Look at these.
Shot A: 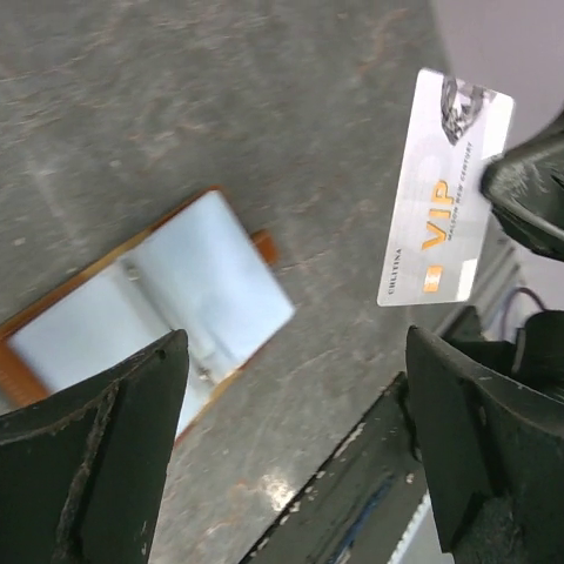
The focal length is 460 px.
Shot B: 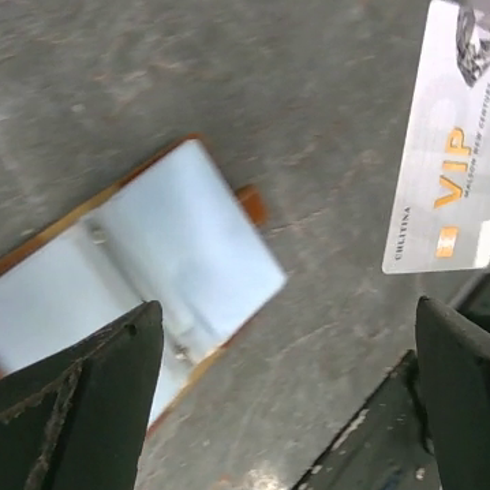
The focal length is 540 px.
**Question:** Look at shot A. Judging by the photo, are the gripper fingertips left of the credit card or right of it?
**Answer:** left

